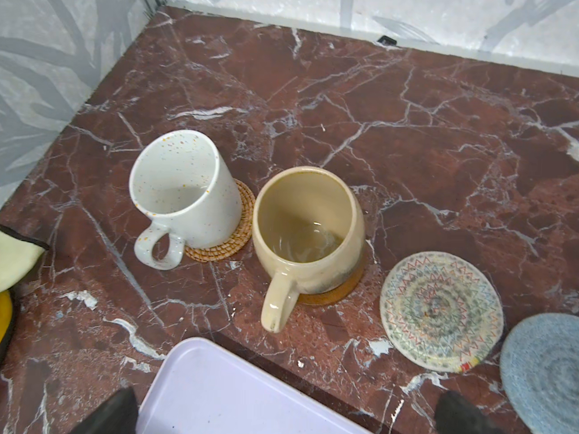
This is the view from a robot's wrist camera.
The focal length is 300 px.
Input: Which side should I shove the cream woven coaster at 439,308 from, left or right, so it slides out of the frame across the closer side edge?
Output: left
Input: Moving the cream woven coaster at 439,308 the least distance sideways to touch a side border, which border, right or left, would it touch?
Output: right
